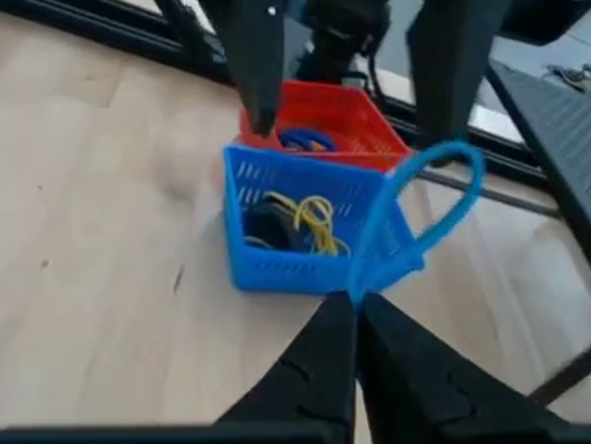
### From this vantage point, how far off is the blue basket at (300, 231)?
Seen from the camera, the blue basket at (300, 231) lies at a depth of 0.42 metres.

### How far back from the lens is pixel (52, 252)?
The z-distance from the camera to pixel (52, 252) is 0.36 metres.

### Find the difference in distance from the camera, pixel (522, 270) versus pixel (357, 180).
The extra depth of pixel (522, 270) over pixel (357, 180) is 0.09 metres.

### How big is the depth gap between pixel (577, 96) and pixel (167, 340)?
Relative to the camera, pixel (577, 96) is deeper than pixel (167, 340) by 0.19 metres.

